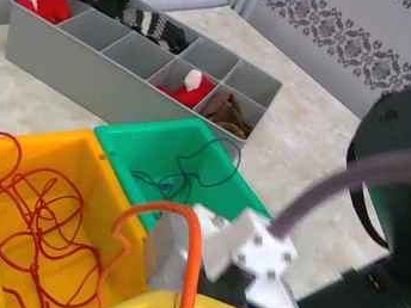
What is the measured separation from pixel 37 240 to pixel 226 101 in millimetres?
261

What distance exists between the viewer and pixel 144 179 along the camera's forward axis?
0.487 meters

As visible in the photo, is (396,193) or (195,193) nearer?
(396,193)

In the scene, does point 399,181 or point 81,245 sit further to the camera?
point 81,245

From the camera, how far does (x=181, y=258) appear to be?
0.575 feet

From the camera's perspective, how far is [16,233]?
38.1 centimetres

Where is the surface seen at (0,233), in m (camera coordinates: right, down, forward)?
(-0.175, 0.068, 0.390)

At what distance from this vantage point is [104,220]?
0.391 meters

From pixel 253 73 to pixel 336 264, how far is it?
25.3 centimetres

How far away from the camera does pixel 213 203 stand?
0.467 meters

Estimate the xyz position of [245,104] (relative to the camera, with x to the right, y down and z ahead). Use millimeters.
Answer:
(46, -57, 549)

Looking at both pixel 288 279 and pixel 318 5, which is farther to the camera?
pixel 318 5

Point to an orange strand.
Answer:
(187, 297)

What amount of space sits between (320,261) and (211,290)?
375 mm

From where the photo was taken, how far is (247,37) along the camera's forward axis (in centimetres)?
84.9

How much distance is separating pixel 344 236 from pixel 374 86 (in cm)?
32.9

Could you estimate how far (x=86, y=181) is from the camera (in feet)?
1.339

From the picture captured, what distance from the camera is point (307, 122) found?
714 mm
